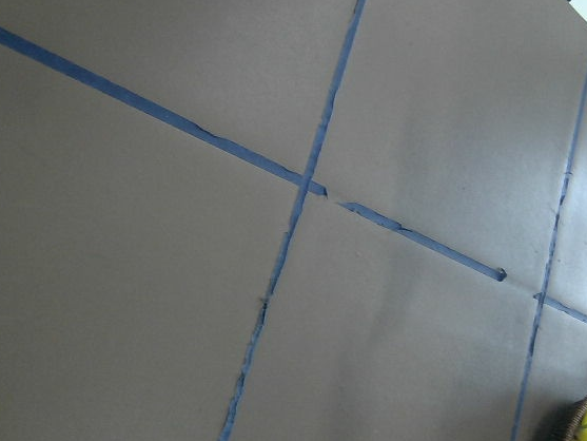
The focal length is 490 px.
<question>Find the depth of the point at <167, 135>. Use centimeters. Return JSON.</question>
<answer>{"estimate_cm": 36.7}</answer>
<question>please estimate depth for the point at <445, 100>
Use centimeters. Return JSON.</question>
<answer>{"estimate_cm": 53.5}</answer>
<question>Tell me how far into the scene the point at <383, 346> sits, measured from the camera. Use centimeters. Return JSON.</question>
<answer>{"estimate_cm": 48.6}</answer>
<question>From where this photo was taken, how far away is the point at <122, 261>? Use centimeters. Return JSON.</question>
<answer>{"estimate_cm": 35.1}</answer>
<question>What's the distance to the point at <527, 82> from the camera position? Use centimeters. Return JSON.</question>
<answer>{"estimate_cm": 61.8}</answer>
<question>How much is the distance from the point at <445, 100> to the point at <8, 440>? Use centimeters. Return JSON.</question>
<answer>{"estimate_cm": 49.4}</answer>
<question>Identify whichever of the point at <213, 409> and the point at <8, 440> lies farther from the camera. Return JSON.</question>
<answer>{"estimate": "point at <213, 409>"}</answer>
